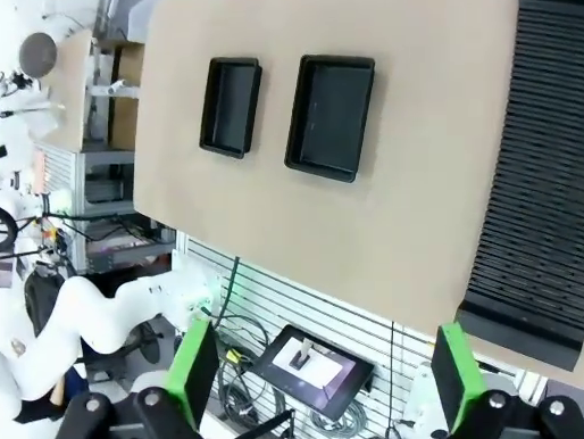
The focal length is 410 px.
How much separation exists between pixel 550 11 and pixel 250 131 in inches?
21.78

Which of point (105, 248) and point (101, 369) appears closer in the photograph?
point (105, 248)

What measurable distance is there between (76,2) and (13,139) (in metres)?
1.310

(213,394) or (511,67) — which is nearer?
(511,67)

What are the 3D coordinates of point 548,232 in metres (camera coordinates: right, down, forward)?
(0.315, 0.016, 0.431)

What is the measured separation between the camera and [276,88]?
0.717 metres

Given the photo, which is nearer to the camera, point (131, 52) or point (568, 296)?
point (568, 296)

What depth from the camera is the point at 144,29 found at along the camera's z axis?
238.2cm

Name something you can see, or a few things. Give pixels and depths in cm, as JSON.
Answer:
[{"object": "long black ribbed rack", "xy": [560, 163], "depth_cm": 41.1}]

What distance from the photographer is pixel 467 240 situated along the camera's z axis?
524mm

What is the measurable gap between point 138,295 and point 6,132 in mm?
2698

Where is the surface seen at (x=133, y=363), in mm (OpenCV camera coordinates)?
(-1475, 1315, 3396)

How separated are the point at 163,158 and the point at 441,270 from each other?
72.7 centimetres

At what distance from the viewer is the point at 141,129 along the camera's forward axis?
1043mm

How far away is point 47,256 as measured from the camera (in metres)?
2.106

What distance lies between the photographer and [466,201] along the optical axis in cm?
51.9

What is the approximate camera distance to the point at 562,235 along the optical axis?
41.9cm

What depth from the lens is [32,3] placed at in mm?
2579
